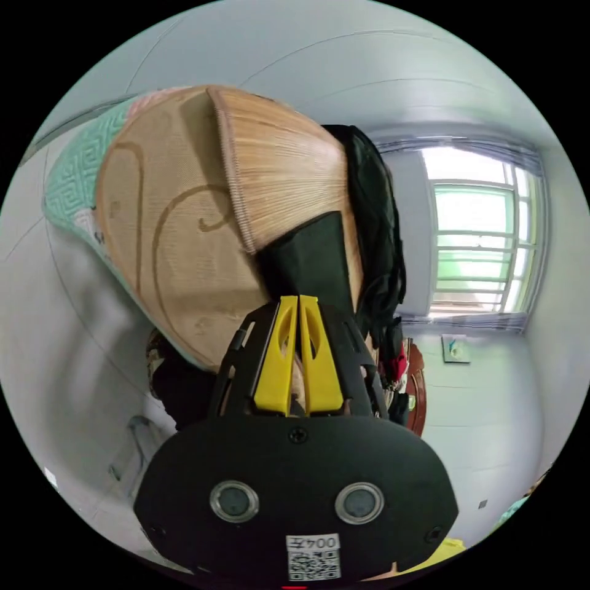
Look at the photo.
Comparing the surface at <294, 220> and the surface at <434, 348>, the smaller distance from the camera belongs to the surface at <294, 220>.
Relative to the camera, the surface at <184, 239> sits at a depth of 0.5 feet.
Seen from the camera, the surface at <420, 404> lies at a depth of 5.3 feet.
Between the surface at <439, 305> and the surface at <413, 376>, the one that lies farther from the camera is the surface at <439, 305>.
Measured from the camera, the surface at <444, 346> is 7.3 feet away.
